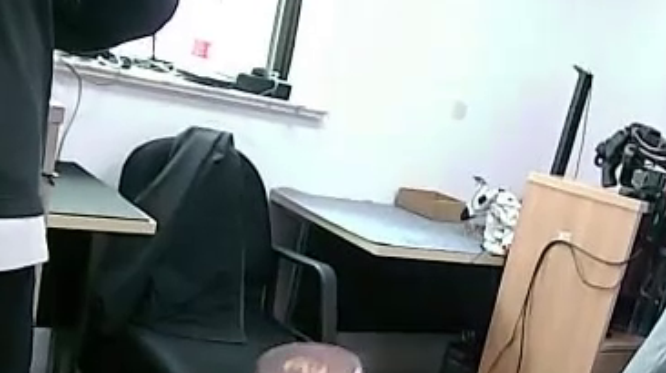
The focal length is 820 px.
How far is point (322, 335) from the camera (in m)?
2.234
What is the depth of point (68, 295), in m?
2.115
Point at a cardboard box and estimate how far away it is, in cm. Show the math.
Position in the image: (423, 201)
Edge pixels: (397, 193), (461, 214)
Apparent span = sqrt((461 - 397)^2 + (214 - 193)^2) = 67 px
Actual span: about 22.9 cm
Depth = focal length * actual span / apparent span = 820 * 22.9 / 67 = 280.3 cm
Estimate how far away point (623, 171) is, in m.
2.023
